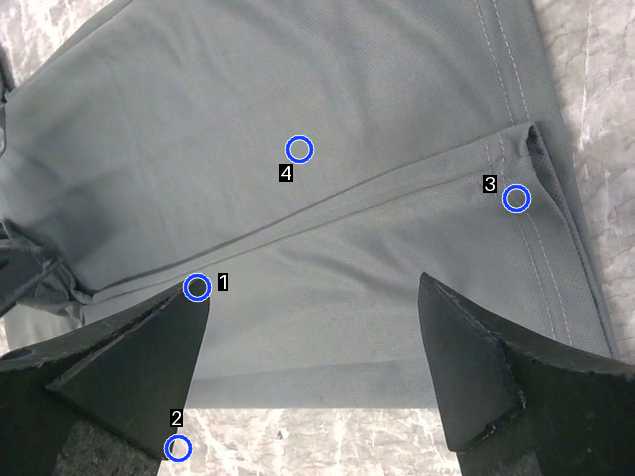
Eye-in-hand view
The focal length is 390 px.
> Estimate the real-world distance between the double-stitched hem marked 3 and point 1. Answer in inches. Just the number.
5.8
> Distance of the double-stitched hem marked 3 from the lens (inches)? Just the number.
7.2
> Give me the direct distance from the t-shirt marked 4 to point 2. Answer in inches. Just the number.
12.7
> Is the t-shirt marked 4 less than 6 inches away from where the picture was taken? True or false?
false
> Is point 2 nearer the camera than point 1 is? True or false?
false
